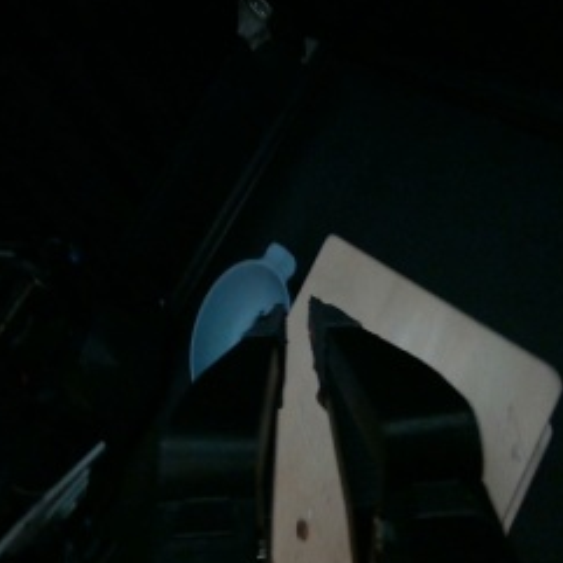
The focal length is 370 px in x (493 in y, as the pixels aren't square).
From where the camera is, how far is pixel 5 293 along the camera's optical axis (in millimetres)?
374

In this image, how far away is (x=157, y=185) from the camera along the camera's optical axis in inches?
23.54

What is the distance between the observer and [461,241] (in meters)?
0.331

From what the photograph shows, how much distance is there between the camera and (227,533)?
68mm

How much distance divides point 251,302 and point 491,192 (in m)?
0.248

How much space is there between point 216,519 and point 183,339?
0.417m

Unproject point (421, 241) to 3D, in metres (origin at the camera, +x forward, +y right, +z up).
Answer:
(0.351, 0.134, 0.029)

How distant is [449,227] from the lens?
0.341 metres

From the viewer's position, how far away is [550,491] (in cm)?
24.5

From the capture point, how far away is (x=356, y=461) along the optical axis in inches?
4.24

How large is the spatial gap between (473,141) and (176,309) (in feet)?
1.224

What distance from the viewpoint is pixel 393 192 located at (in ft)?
1.271

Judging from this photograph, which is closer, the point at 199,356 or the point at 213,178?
the point at 199,356

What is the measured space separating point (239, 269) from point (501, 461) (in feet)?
0.887

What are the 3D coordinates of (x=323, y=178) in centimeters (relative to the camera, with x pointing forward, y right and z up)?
(44.8, 5.1, 9.4)

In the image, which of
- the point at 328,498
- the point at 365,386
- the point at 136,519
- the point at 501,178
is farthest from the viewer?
the point at 136,519

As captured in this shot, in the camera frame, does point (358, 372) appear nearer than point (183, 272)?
Yes

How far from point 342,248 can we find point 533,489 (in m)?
0.178

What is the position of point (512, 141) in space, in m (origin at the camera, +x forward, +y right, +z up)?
(0.335, 0.213, 0.097)

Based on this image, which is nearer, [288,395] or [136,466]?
[288,395]

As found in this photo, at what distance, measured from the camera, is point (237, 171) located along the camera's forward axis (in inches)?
20.35

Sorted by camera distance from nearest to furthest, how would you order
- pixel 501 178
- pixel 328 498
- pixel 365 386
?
1. pixel 365 386
2. pixel 328 498
3. pixel 501 178

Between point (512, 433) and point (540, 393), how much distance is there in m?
0.020
